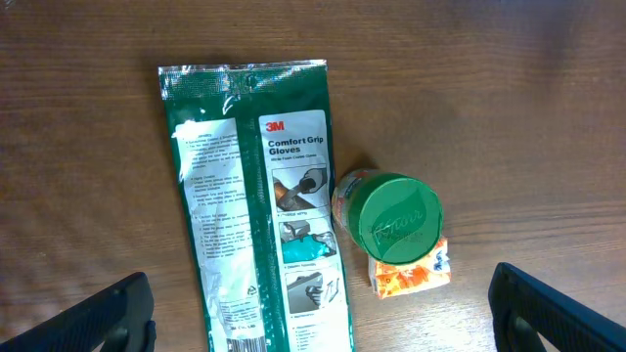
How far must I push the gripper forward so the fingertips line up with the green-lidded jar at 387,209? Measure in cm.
12.1 cm

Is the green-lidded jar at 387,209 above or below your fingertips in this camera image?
above

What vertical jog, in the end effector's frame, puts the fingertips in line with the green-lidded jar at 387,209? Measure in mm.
48 mm down

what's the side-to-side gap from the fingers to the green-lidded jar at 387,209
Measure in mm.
53 mm right

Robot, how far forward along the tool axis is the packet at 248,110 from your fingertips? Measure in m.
0.198 m

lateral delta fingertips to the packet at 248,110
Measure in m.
0.055 m left

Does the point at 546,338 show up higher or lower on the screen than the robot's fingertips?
lower

